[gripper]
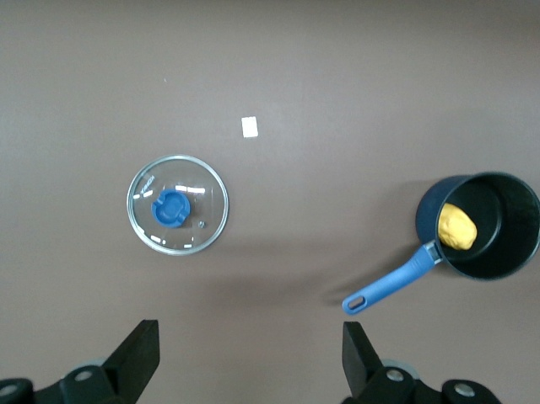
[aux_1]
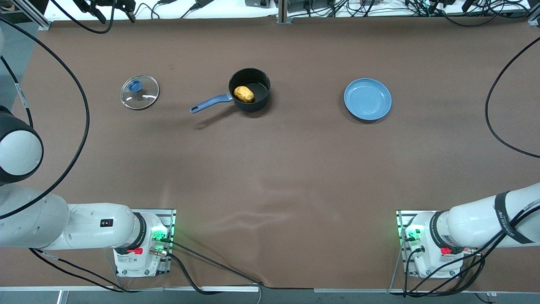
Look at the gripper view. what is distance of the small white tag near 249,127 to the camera 55.4 cm
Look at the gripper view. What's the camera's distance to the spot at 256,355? 59.1 cm
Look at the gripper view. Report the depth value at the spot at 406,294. 58.7 cm
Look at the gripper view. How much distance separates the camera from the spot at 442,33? 54.6 cm
